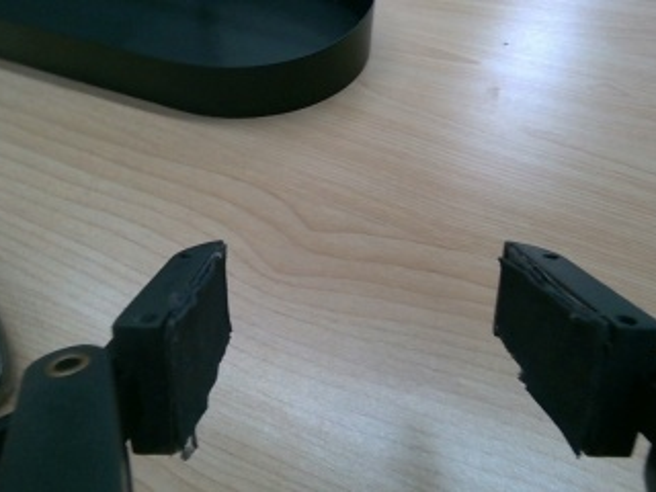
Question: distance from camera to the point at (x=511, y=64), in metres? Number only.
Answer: 0.268

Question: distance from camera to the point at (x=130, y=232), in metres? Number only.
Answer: 0.189

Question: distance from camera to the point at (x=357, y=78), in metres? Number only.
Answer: 0.257

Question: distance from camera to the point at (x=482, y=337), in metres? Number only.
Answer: 0.162

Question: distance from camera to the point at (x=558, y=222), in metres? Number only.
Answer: 0.194

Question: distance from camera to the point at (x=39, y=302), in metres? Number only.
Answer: 0.168

